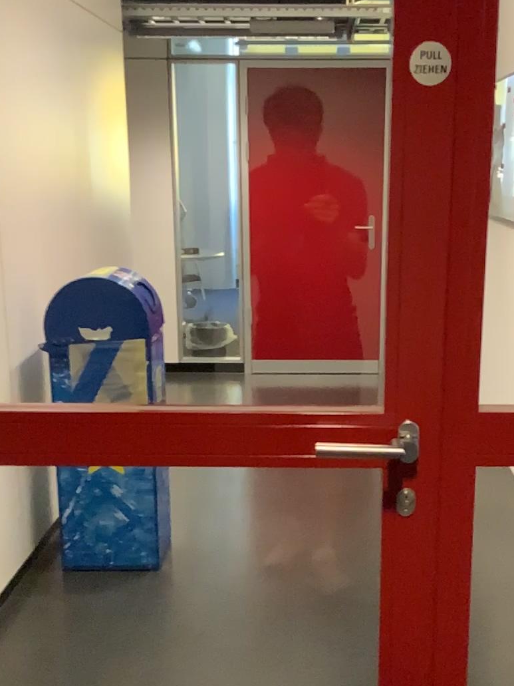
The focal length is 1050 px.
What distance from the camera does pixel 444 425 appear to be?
166 centimetres

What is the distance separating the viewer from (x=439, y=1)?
1.56 metres

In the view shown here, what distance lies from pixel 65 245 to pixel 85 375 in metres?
0.93

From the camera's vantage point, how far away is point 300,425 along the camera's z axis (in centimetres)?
169

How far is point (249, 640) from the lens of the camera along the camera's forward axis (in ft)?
11.0

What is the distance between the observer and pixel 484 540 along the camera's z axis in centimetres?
411

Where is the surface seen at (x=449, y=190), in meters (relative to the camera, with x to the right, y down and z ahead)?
(0.29, -0.23, 1.60)

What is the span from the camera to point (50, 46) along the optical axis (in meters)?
4.40

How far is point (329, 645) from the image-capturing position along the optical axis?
3320 millimetres

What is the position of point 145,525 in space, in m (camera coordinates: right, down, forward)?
(-0.42, 0.69, 3.97)

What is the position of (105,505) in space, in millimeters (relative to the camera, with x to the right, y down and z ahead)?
(-571, 610, 3966)

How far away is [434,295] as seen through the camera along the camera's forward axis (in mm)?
1619

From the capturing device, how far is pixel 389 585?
67.8 inches
